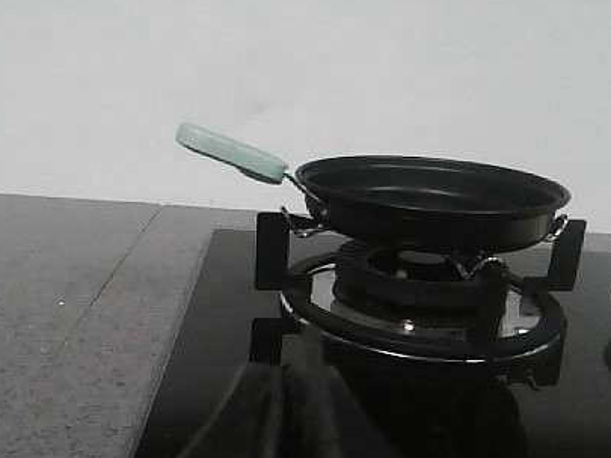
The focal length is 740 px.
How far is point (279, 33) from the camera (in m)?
0.695
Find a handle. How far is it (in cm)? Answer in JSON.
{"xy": [258, 164], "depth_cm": 37.1}
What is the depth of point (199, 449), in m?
0.089
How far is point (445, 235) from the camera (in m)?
0.397
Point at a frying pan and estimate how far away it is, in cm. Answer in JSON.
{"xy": [376, 210], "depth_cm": 39.9}
